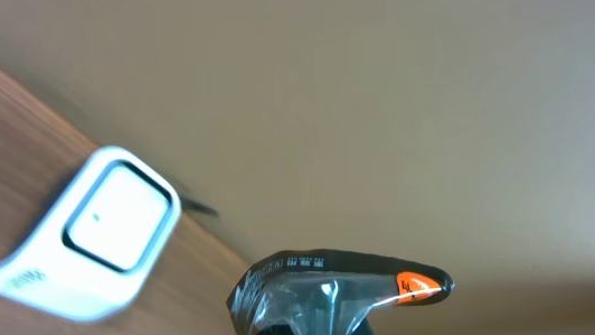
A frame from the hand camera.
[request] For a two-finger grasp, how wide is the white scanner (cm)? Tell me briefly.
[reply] Just about 9.3 centimeters.
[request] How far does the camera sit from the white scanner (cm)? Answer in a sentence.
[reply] It's about 26.8 centimeters away.
